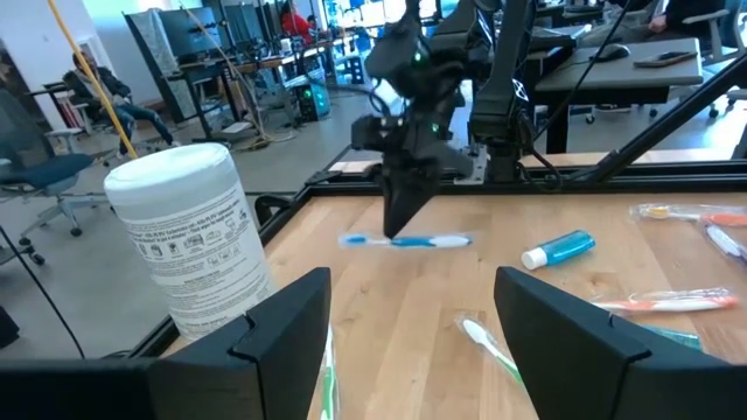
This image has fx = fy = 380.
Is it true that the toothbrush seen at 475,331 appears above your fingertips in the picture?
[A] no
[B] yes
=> [A]
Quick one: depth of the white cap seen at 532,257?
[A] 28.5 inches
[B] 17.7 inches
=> [B]
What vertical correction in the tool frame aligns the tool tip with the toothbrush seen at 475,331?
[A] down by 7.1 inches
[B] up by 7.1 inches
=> [A]
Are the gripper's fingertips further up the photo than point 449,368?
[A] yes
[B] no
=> [A]
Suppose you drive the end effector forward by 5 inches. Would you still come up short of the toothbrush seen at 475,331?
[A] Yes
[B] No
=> [A]
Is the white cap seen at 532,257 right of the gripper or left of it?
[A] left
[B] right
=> [B]
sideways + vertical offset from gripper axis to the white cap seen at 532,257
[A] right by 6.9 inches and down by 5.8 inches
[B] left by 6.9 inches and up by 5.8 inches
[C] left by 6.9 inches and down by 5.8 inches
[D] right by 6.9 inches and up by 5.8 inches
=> [A]
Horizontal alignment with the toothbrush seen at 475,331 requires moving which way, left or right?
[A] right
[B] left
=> [A]
